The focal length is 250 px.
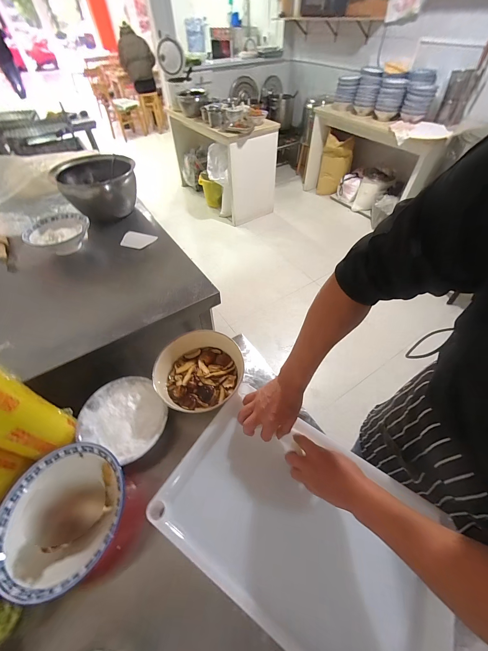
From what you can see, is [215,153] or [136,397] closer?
[136,397]

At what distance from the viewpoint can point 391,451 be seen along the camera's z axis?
1.618 ft

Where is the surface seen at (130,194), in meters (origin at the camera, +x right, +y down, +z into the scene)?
(-0.422, -0.485, 0.940)

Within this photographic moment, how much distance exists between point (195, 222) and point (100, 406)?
2.139 metres

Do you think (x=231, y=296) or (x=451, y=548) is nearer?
(x=451, y=548)

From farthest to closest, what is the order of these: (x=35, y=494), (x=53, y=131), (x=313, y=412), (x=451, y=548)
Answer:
(x=53, y=131) > (x=313, y=412) > (x=35, y=494) > (x=451, y=548)

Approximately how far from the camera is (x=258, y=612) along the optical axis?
0.349m

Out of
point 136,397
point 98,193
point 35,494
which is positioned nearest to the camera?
point 35,494

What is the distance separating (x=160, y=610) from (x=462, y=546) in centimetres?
50.0

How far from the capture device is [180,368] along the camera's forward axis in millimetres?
611

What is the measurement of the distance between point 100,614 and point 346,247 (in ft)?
9.049

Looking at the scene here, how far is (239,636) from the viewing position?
1.458 ft

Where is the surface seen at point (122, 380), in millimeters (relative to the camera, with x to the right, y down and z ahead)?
(-280, 126, 583)

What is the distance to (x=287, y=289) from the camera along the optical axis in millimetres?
1855

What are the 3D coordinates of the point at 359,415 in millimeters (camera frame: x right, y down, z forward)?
(599, 466, 1310)

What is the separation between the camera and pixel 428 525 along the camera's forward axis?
1.012 ft

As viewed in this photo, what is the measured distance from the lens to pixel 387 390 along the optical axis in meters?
1.393

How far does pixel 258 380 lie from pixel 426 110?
8.732 feet

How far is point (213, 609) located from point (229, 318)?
4.532ft

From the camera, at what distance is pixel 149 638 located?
410 millimetres

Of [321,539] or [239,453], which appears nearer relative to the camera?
[321,539]

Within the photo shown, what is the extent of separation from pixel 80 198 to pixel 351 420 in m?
1.502

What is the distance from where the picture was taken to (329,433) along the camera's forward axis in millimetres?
1243
